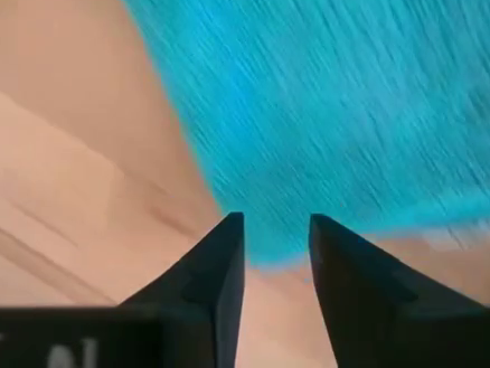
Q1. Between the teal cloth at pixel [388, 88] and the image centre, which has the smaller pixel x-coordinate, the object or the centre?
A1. the centre

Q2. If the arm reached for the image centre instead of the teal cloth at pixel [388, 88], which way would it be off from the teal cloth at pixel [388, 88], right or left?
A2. left

